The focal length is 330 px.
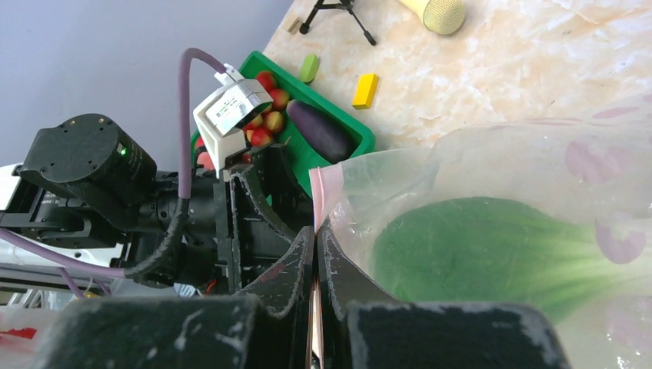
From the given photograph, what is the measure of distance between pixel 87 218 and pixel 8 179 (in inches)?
3.23

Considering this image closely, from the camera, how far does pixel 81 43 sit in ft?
1.874

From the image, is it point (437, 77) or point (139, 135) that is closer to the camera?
point (437, 77)

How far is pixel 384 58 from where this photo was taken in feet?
1.589

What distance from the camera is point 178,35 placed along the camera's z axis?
0.657m

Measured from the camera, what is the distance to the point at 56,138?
235 millimetres

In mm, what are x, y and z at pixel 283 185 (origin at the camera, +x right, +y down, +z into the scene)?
(-41, -1, 317)

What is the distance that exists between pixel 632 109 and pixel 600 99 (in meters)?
0.025

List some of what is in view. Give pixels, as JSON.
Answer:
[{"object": "bag", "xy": [500, 164]}]

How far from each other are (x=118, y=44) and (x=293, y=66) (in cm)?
32.3

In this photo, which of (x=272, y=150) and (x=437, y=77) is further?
(x=437, y=77)

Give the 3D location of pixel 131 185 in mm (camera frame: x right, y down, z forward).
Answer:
(-144, -1, 243)

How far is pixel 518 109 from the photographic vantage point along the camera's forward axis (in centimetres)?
34.0

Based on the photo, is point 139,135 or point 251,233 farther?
point 139,135

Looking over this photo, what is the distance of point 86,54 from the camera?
581 millimetres

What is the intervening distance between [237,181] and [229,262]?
0.197 ft

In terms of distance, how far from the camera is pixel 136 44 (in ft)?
2.036

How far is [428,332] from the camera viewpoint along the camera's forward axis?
0.102ft
